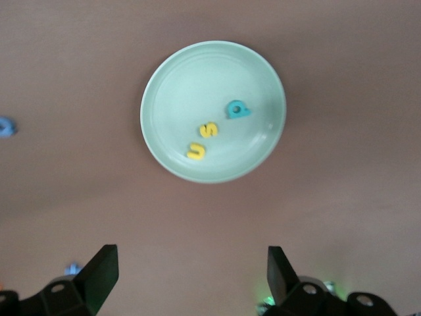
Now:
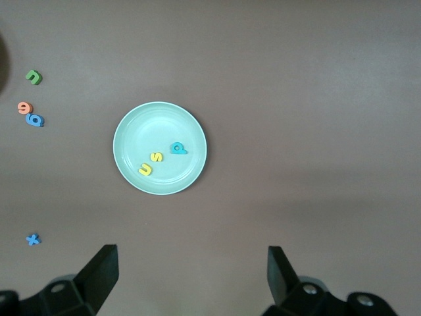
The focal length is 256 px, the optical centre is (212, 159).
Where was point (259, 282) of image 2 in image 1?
[350, 235]
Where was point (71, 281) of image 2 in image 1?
on the gripper
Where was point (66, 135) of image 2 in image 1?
[61, 134]
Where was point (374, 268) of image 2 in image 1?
out of view
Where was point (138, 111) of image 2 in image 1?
[166, 67]
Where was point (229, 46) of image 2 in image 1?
out of view
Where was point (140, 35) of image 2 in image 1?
out of view
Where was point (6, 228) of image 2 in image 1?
[32, 268]
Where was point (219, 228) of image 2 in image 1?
[302, 193]
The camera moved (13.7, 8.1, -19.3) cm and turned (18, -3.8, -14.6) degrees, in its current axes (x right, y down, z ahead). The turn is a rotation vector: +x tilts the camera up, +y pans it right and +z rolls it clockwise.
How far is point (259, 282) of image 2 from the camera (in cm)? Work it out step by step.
Match in image 1: (350, 235)
Lens distortion: small
With the camera's turn undone = (350, 235) rotated by (-18, 3.8, 14.6) degrees = (361, 386)
Disparity in y = 386 - 282 = 104 px
Pixels from centre = 386 - 159 = 227 px
Depth = (focal length · move down - pixels from centre · move ahead) / disparity = (256 · 8.1 - 227 · (-19.3)) / 104 = (2073.6 - (-4381.1)) / 104 = 6454.7 / 104 = 62.1 cm
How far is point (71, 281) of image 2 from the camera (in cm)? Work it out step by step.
Match in image 1: it moves with the camera, so can't triangulate
Depth by eye ≈ 11.3 cm
